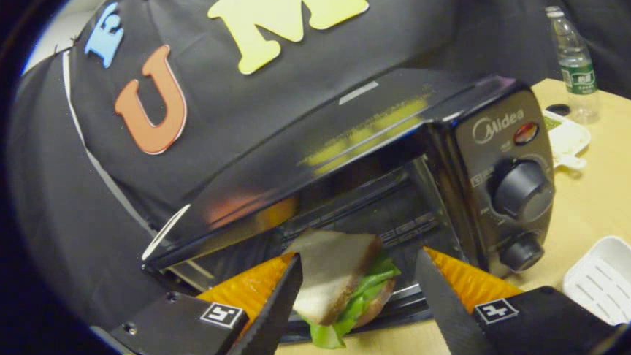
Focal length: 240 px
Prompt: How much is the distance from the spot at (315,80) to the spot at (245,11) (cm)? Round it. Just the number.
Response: 29

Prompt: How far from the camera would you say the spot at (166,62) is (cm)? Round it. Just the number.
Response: 46

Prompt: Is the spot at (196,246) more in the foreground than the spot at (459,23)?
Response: Yes.

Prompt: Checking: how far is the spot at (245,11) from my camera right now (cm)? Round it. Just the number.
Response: 42

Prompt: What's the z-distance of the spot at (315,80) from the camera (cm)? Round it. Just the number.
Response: 48

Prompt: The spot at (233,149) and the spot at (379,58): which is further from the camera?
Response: spot at (233,149)

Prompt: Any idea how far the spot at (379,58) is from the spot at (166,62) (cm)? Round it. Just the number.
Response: 56

